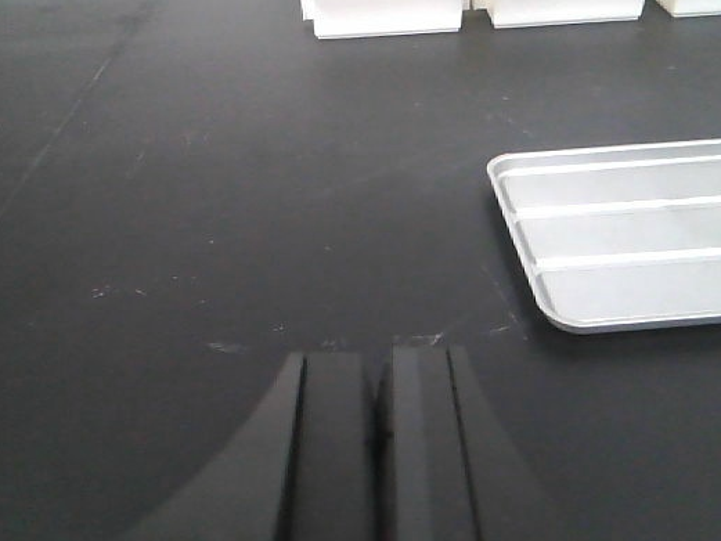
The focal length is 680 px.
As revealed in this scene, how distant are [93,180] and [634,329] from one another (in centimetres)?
32.5

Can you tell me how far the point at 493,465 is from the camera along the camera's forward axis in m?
0.086

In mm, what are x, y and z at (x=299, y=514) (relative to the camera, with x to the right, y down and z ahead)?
(-7, 28, 83)

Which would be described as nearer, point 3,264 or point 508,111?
point 3,264

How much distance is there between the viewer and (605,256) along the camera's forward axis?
1.111 ft

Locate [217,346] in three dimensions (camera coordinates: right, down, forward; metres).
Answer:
(-0.064, 0.034, 0.311)

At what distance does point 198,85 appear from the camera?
53.6 cm

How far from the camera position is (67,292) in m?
0.346

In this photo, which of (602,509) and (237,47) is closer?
(602,509)

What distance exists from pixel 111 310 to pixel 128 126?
19.9 centimetres

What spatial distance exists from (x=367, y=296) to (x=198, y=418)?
0.315 feet

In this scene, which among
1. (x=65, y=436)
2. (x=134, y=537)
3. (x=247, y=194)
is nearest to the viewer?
(x=134, y=537)

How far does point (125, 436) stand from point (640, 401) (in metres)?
0.203

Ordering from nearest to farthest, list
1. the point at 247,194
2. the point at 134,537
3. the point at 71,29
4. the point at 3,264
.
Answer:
the point at 134,537 < the point at 3,264 < the point at 247,194 < the point at 71,29

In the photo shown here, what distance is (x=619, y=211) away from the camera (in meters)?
0.366

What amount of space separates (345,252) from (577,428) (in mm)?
148

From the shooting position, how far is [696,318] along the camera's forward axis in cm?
29.7

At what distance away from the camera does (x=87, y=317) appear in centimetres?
33.1

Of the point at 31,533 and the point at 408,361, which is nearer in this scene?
the point at 408,361

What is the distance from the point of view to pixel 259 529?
73mm

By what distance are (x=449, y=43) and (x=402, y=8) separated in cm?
5.1

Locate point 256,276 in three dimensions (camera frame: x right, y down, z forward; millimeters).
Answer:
(-52, 3, 348)

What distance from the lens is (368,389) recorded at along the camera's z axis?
0.104m
